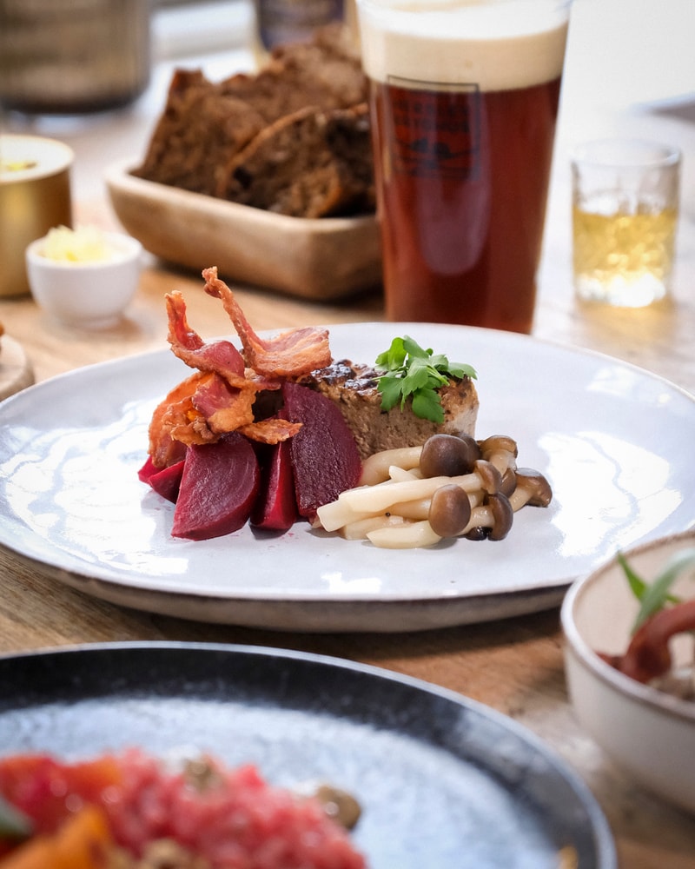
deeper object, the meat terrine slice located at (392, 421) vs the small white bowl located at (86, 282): The small white bowl
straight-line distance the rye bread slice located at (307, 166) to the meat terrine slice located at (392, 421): 218mm
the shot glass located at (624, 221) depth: 789mm
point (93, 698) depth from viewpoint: 508mm
